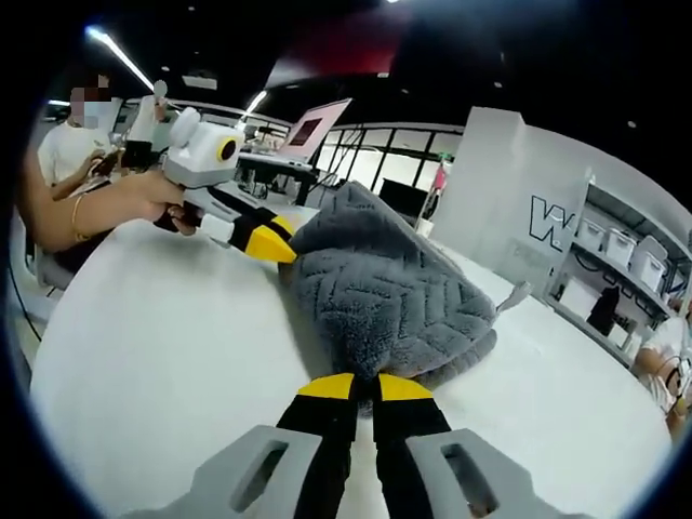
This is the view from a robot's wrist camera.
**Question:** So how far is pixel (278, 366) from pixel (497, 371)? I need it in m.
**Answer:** The distance is about 0.22 m.

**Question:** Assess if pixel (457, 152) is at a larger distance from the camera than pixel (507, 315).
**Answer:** yes

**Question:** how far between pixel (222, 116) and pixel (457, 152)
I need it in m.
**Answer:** Roughly 5.69 m.

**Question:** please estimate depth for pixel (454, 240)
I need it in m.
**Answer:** It's 2.52 m away.

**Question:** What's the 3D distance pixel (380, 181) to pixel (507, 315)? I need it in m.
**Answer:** Roughly 4.44 m.

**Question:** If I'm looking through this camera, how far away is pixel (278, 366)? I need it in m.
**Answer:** Approximately 0.13 m.

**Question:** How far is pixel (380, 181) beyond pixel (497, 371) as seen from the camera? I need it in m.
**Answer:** My estimate is 4.20 m.

